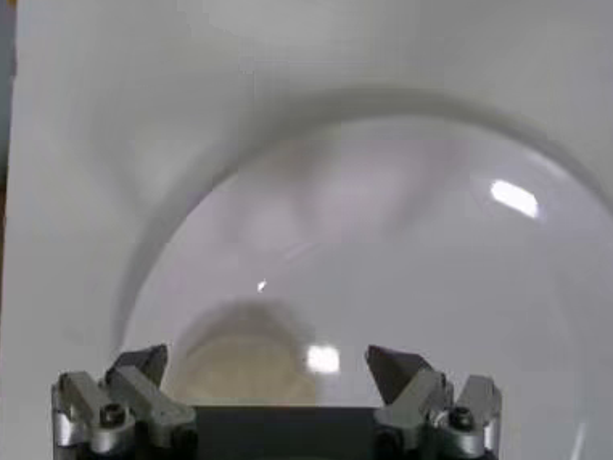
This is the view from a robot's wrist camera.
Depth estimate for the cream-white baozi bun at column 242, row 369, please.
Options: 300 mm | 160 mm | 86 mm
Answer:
300 mm
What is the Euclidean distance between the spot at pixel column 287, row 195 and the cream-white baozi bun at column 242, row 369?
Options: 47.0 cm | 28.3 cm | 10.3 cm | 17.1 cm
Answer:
10.3 cm
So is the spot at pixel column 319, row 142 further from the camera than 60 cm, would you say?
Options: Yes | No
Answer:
No
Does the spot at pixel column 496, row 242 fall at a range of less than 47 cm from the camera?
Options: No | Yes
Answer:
Yes
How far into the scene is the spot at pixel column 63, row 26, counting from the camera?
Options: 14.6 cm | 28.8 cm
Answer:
28.8 cm
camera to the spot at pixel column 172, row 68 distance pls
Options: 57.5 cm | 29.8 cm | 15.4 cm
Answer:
29.8 cm
